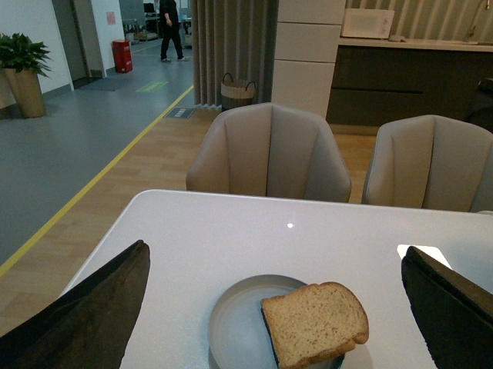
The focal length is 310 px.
Side of the bread at 316,321 with respect to the end effector: left or right?
Answer: right
what is distance of the bread at 316,321 to the camera
Answer: 43.1cm
I'm the arm. In my wrist camera, how far is the bread at 316,321 above or below where I'm pointing?
Answer: down: 30.9cm
